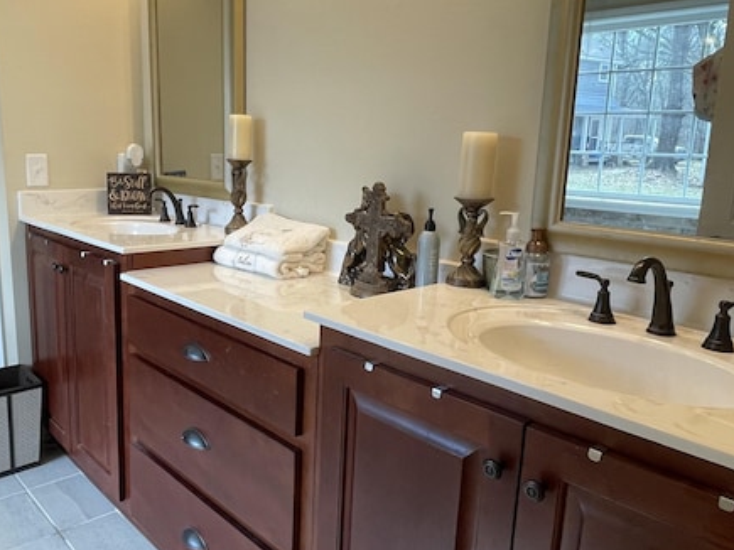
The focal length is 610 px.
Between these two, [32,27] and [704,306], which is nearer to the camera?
[704,306]

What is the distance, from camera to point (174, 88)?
240cm

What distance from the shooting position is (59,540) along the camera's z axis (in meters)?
1.86

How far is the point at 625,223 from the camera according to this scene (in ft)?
4.26

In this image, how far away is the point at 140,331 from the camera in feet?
5.56

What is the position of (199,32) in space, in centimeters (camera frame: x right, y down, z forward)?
(-62, -90, 220)

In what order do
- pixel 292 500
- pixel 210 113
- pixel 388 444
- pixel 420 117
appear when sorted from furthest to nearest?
pixel 210 113, pixel 420 117, pixel 292 500, pixel 388 444

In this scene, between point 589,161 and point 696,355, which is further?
point 589,161

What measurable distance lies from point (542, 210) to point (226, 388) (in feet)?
2.68

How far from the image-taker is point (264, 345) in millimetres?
1288

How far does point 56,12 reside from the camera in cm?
233

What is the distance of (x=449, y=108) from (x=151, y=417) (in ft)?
3.83

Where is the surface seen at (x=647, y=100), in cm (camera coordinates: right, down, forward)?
(54, -34, 126)

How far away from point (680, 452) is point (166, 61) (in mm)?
2313

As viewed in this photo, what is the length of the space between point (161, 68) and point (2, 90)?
0.62 metres

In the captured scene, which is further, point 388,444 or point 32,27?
point 32,27

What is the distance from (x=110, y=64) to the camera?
253 centimetres

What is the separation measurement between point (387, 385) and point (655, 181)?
26.6 inches

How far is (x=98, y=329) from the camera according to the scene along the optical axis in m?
1.90

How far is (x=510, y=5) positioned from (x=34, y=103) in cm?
190

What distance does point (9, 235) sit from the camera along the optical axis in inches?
91.8

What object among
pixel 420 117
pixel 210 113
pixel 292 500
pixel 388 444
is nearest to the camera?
pixel 388 444

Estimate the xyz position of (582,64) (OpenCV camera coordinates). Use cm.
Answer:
(44, -43, 131)
